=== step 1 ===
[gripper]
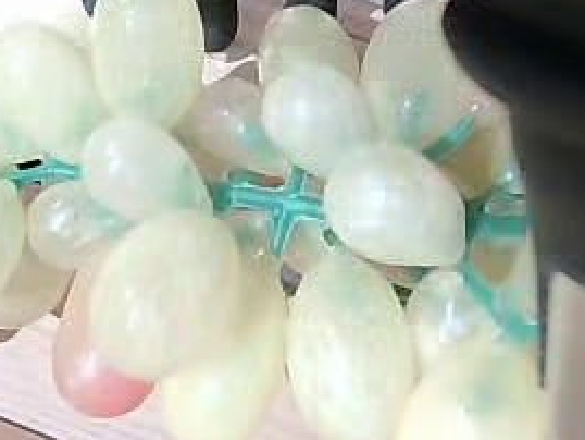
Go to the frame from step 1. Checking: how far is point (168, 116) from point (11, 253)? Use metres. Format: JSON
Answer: {"estimate_m": 0.034}
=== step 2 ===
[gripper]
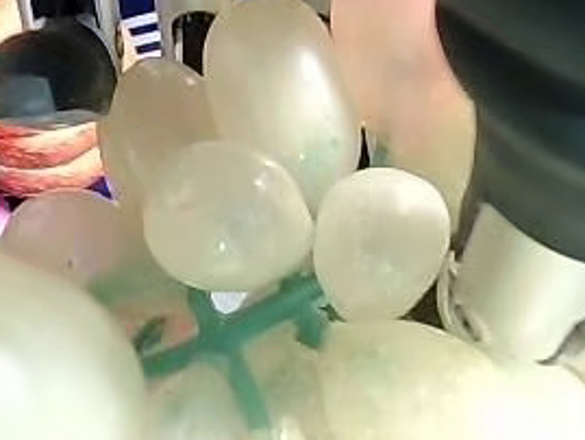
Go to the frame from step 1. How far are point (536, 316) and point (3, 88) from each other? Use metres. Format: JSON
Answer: {"estimate_m": 0.095}
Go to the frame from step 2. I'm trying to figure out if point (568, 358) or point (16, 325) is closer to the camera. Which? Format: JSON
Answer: {"estimate": "point (16, 325)"}
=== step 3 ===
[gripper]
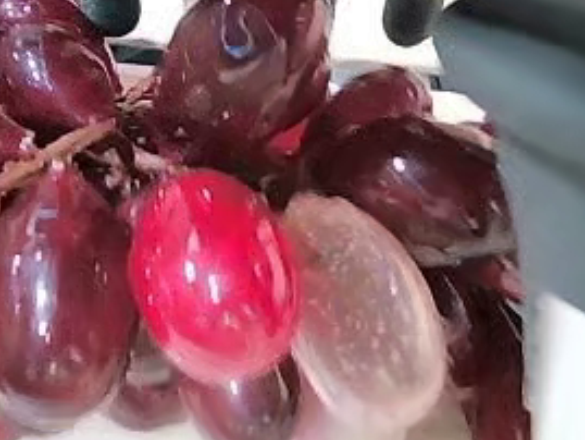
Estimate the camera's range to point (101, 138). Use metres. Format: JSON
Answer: {"estimate_m": 0.114}
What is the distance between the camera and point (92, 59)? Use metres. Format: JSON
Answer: {"estimate_m": 0.128}
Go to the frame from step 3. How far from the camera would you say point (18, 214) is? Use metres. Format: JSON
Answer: {"estimate_m": 0.091}
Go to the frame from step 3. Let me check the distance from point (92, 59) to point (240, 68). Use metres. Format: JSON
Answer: {"estimate_m": 0.037}
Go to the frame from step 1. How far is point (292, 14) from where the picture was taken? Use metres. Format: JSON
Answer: {"estimate_m": 0.118}
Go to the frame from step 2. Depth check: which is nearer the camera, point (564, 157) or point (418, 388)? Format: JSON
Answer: {"estimate": "point (564, 157)"}
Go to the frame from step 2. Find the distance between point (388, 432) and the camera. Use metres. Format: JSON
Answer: {"estimate_m": 0.093}
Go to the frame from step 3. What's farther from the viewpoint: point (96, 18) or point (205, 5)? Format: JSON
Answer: {"estimate": "point (96, 18)"}
